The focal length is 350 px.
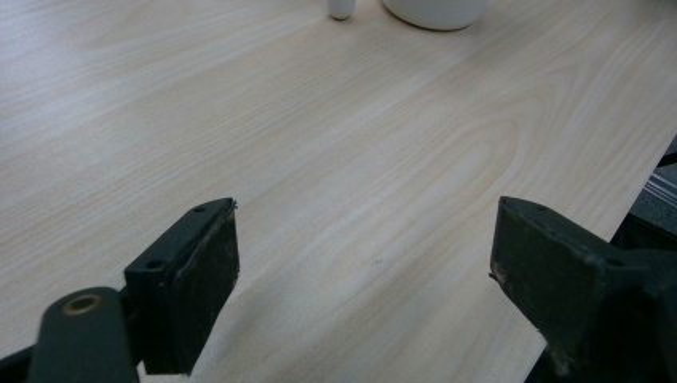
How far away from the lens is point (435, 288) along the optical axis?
0.12 m

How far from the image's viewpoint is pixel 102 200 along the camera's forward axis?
5.17 inches

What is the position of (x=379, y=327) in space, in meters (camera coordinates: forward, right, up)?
(0.115, 0.013, -0.045)

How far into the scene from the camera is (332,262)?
12.6 centimetres

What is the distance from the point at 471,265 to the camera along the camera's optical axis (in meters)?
0.13

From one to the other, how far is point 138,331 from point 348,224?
0.280ft

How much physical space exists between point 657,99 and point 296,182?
0.725 ft

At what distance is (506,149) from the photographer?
16.8 centimetres

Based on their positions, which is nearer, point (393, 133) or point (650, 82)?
point (393, 133)

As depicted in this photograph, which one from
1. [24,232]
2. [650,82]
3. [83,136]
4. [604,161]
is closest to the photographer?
[24,232]

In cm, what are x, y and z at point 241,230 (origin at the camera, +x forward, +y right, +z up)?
(13.0, -3.6, -1.5)

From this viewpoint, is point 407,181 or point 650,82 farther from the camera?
point 650,82

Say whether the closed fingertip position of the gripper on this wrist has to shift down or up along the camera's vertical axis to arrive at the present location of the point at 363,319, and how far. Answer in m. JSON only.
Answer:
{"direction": "down", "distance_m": 0.036}

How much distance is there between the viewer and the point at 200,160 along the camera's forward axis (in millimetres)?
146

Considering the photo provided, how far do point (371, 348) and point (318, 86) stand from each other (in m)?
0.13

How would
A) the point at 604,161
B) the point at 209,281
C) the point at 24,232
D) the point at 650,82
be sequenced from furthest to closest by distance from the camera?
the point at 650,82
the point at 604,161
the point at 24,232
the point at 209,281

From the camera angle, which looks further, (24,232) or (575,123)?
(575,123)

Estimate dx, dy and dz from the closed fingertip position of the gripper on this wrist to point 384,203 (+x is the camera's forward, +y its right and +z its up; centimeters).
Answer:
(3.0, 0.9, 0.3)

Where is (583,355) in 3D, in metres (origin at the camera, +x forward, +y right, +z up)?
(0.066, 0.047, -0.031)

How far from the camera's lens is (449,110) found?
179mm

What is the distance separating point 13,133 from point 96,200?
0.178ft

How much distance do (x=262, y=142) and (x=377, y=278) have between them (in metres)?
0.08

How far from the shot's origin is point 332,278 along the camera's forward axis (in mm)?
123

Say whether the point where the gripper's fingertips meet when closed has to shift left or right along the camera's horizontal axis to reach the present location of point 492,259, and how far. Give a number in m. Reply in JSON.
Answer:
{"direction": "right", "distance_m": 0.035}

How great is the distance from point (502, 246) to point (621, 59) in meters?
0.22

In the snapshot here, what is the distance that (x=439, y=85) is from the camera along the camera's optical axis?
190 millimetres

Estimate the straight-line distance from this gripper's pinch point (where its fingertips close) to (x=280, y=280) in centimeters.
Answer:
3.9
